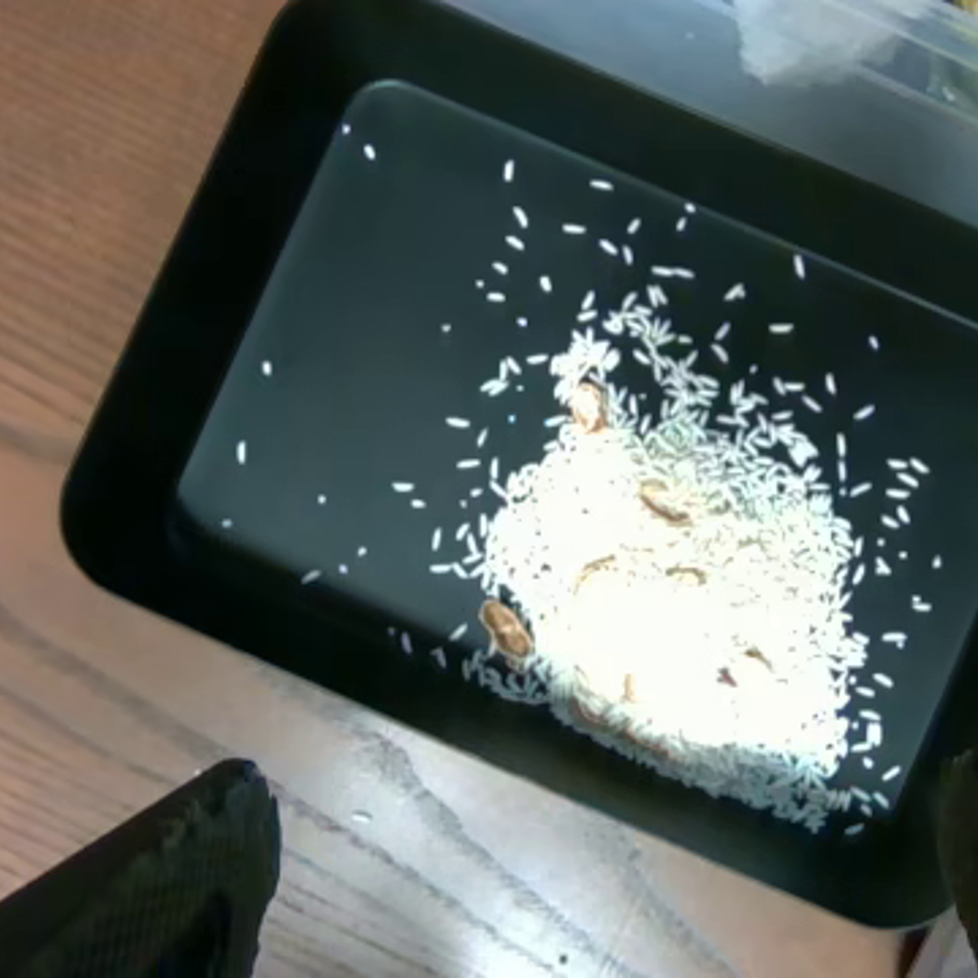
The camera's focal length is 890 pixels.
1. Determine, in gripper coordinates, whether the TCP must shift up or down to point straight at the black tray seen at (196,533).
down
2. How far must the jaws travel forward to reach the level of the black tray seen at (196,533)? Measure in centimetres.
17.5 cm
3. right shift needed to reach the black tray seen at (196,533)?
no
